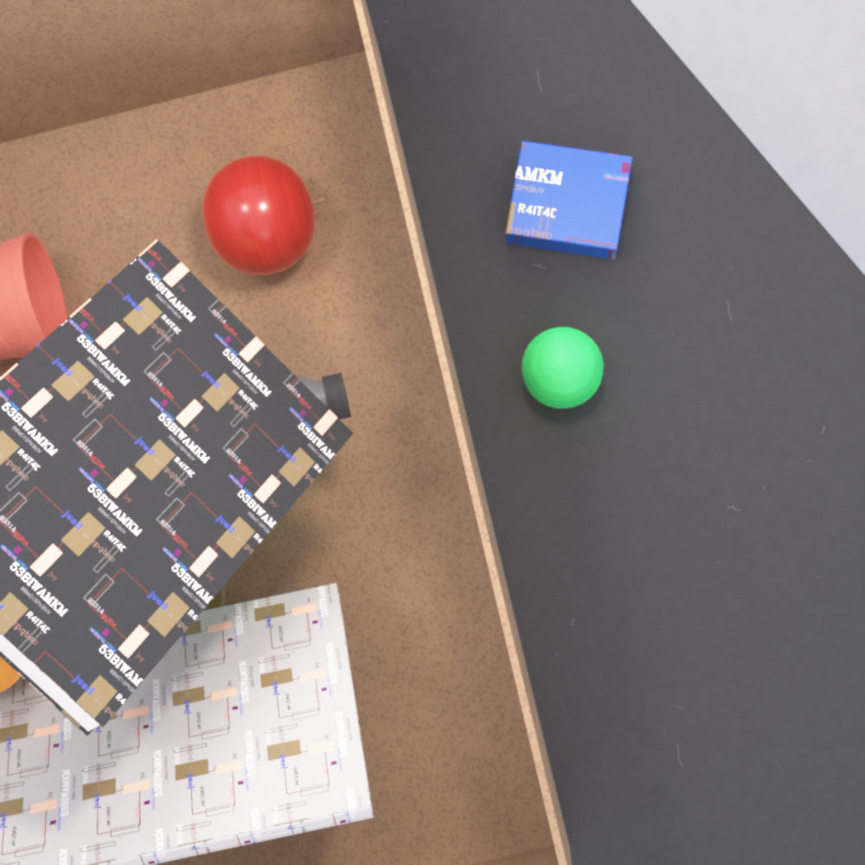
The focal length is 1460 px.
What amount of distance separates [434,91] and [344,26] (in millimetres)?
85

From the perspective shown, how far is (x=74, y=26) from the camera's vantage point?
958mm

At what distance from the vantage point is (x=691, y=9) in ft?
6.589

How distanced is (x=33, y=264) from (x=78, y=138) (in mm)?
107

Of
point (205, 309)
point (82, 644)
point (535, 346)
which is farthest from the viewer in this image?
point (535, 346)

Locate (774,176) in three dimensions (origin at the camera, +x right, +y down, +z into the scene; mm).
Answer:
(248, -185, 1059)

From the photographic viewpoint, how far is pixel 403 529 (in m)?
1.039

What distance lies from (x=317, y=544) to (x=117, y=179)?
315 mm

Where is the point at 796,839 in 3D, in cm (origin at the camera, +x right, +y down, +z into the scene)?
(24.6, 27.5, 98.9)

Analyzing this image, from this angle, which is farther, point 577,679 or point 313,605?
point 577,679

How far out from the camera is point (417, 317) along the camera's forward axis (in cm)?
106.1

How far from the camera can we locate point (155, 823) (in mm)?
812

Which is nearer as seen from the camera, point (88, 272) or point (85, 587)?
point (85, 587)

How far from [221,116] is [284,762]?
1.661 ft

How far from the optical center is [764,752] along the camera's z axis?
0.999 metres

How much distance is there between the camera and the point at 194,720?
862 millimetres

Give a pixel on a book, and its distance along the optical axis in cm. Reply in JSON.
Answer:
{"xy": [139, 479], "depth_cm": 82.7}

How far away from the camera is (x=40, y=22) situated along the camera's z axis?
0.944 metres
